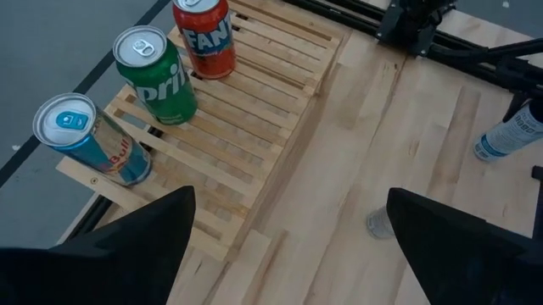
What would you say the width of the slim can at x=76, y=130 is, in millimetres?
51
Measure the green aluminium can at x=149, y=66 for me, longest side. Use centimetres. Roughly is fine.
12
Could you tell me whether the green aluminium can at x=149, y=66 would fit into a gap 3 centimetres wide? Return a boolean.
false
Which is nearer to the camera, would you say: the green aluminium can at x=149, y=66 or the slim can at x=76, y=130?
slim can
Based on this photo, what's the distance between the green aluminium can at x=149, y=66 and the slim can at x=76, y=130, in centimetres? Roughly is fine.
9
